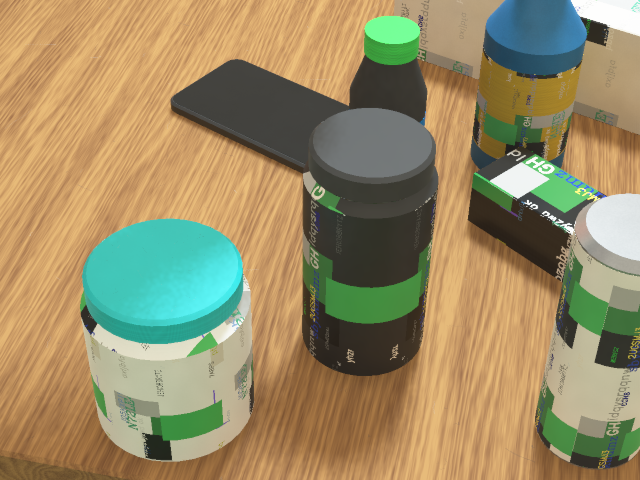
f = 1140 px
[INFO] the can at <596, 342> depth from viewpoint: 494 mm.
[INFO] real distance the jar at <367, 239> to the can at <596, 342>: 113 mm.
[INFO] depth at the jar at <367, 239>: 526 mm.
[INFO] distance from pixel <64, 97> to the phone at <257, 110>: 138 mm.
[INFO] closer: pixel <64, 97> or pixel <520, 101>: Pixel <520, 101>.
[INFO] depth of the phone at <257, 110>: 766 mm.
[INFO] depth reading for pixel <431, 205>: 534 mm.
